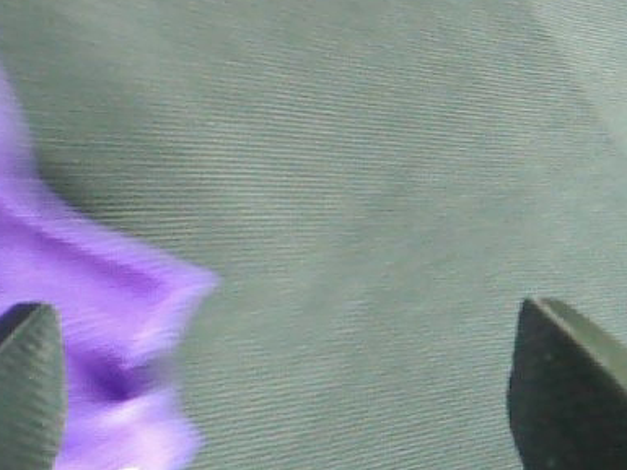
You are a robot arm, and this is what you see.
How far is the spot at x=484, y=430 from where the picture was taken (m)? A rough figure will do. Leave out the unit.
0.33
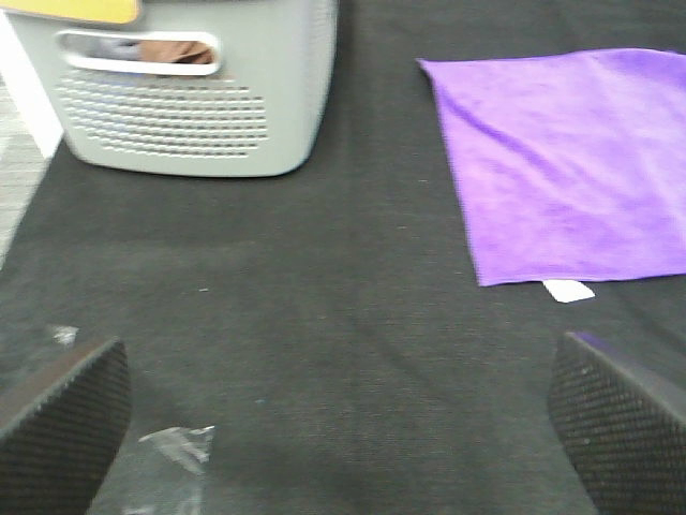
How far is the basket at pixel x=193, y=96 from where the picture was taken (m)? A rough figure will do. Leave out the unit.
0.42
